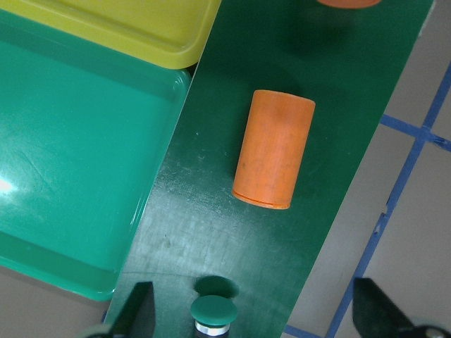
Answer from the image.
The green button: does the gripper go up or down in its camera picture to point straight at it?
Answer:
Down
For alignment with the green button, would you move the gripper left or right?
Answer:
Left
